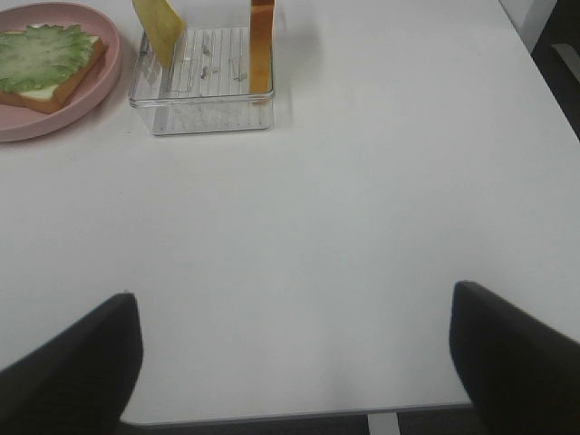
| the plate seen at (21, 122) fingertip range | 0.437 meters. |
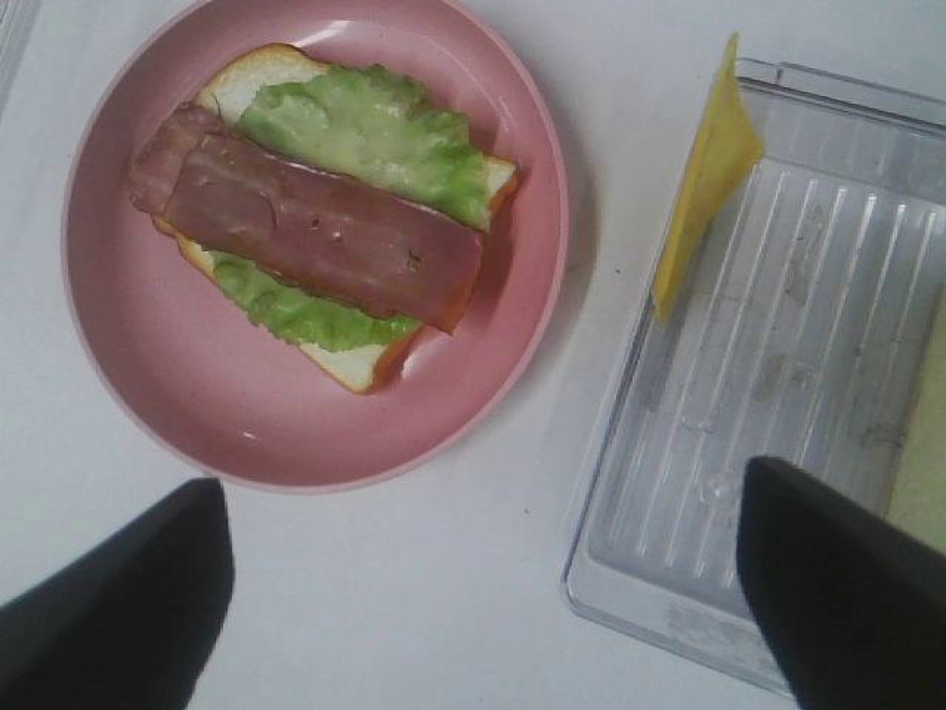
| the yellow cheese slice seen at (727, 147) fingertip range | 0.194 meters. |
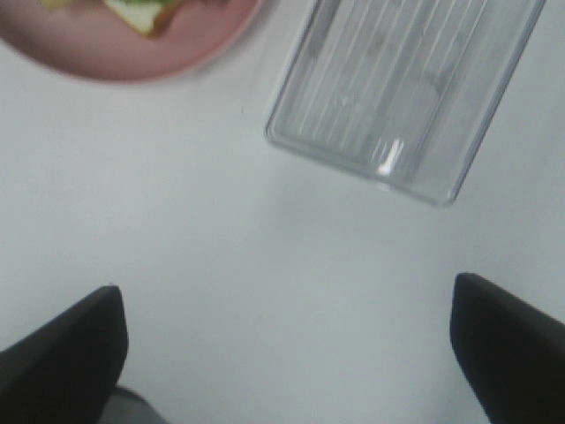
| the round pink plate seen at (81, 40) fingertip range | 0.252 meters. |
